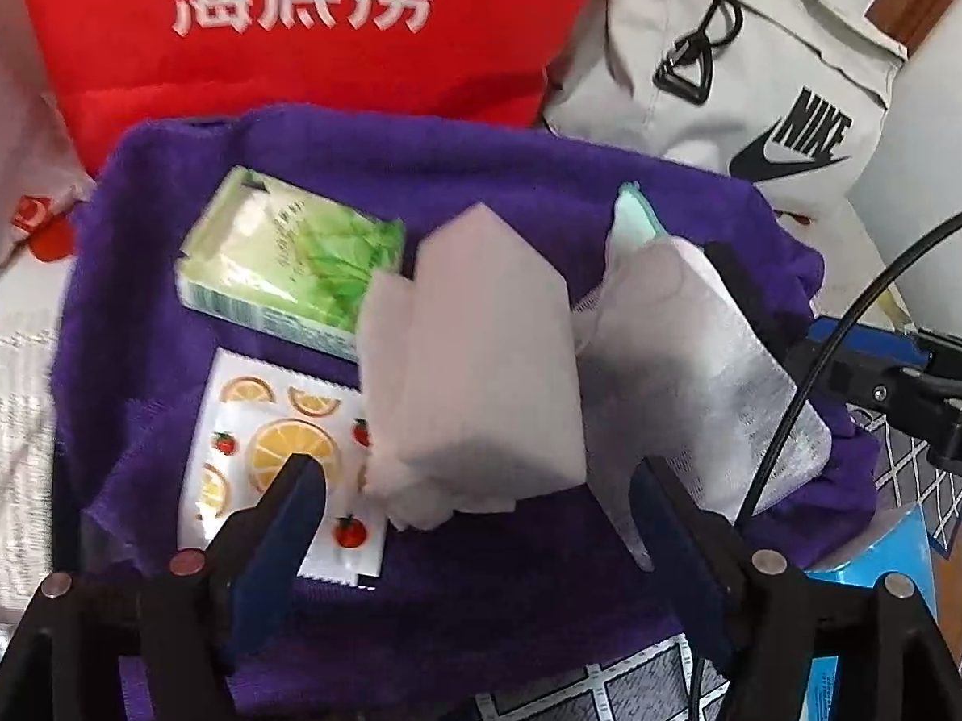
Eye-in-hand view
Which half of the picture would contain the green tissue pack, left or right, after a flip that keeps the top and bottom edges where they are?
right

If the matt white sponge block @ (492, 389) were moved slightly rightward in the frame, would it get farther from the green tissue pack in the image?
yes

